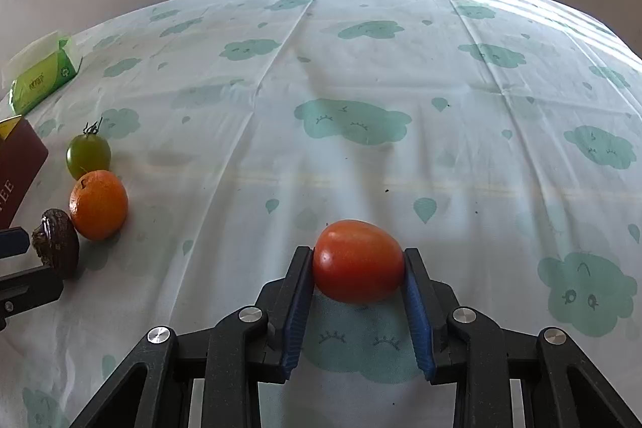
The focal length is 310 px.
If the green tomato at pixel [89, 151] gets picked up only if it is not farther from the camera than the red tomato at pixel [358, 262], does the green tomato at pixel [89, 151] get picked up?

no

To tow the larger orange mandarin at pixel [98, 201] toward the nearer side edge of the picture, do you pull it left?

yes

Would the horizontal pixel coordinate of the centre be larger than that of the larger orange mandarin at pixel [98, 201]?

yes

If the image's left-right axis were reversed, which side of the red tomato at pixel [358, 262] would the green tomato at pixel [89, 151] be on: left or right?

right

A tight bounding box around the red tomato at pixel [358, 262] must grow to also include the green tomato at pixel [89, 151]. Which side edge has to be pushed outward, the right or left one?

left

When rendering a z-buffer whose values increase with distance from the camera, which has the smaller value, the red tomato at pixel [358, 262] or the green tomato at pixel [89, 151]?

the red tomato

